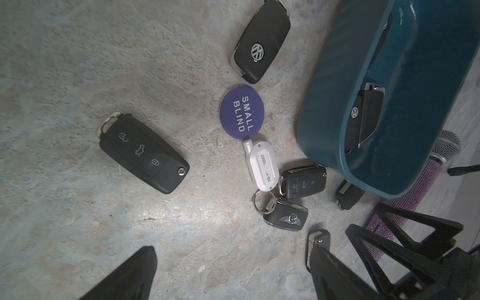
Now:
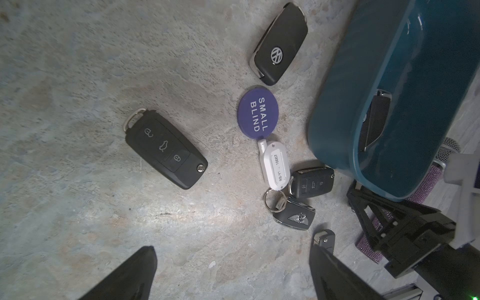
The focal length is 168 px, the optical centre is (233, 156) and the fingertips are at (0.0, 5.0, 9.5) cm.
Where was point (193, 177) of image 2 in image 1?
[174, 181]
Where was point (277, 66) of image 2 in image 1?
[258, 64]
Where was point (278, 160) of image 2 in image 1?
[265, 160]
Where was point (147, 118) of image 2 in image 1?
[121, 122]
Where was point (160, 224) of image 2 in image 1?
[143, 229]
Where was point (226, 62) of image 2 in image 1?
[206, 61]
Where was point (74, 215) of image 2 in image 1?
[51, 223]
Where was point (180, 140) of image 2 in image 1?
[158, 144]
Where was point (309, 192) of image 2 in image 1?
[300, 192]
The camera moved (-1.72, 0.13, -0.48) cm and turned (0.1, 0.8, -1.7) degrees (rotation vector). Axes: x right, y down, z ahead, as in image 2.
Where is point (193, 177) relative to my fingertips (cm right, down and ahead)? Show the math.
Same point in image 1: (174, 181)
Lens distortion: small
With the camera's turn undone = (174, 181) rotated by (-0.1, -0.8, 1.7) degrees = (171, 180)
Shift in x = 171 - 193 = -22 px
Pixels from centre = 171 - 233 = -62 px
Depth = (focal length * move right - pixels from centre * move ahead) / shift = (168 * (-1.72) - (-62) * (-0.48)) / (-22) = (-288.96 - 29.76) / (-22) = -318.72 / (-22) = 14.5 cm
Right of the camera = (x - centre x) * depth / focal length = (193 - 233) * 14.5 / 168 = -3.5 cm
Down from the camera = (y - centre y) * depth / focal length = (177 - 156) * 14.5 / 168 = 1.8 cm
Offset = (right, down, depth) - fingertips = (-3.5, 1.8, 14.5) - (0.0, 5.0, 9.5) = (-3.5, -3.2, 5.0) cm
Between the fingers? no
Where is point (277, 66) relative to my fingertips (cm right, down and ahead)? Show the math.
Same point in image 1: (258, 64)
Lens distortion: small
With the camera's turn undone = (258, 64) rotated by (-0.1, -0.8, 1.7) degrees = (258, 65)
Shift in x = 258 - 277 = -19 px
Pixels from centre = 258 - 233 = 25 px
Depth = (focal length * move right - pixels from centre * move ahead) / shift = (168 * (-1.72) - 25 * (-0.48)) / (-19) = (-288.96 - (-12)) / (-19) = -276.96 / (-19) = 14.6 cm
Right of the camera ≈ 3.8 cm
Down from the camera ≈ -7.3 cm
Offset = (right, down, depth) - fingertips = (3.8, -7.3, 14.6) - (0.0, 5.0, 9.5) = (3.8, -12.3, 5.1) cm
Between the fingers? no
